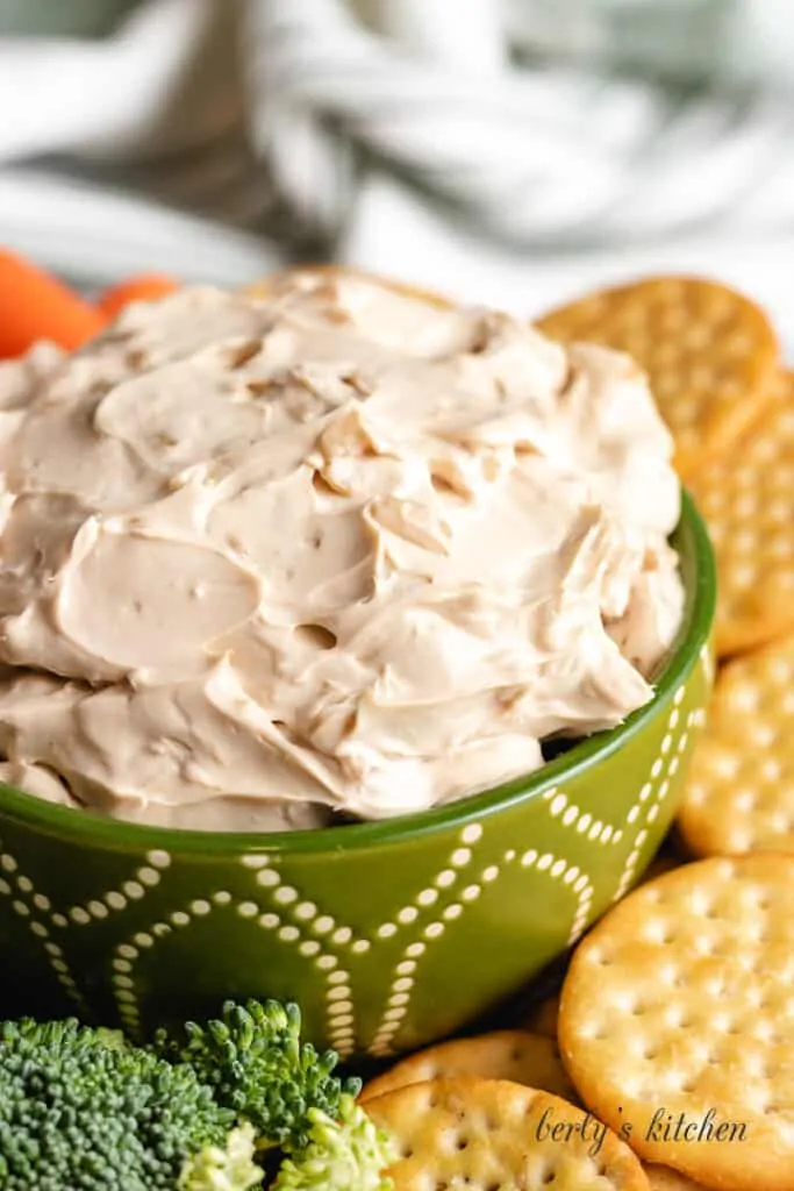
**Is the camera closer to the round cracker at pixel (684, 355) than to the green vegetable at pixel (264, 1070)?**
No.

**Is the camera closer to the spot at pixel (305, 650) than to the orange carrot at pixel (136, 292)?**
Yes.

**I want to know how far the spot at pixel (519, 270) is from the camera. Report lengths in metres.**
The z-distance from the camera to the spot at pixel (519, 270) is 0.621 m.

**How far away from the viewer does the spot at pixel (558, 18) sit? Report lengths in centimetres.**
The z-distance from the camera to the spot at pixel (558, 18) is 61.9 cm.

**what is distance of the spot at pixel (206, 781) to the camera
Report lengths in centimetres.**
The z-distance from the camera to the spot at pixel (206, 781) is 36.9 cm.

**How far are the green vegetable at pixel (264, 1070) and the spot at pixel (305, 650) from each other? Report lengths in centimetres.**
From the green vegetable at pixel (264, 1070) to the spot at pixel (305, 650) it is 6.6 cm.

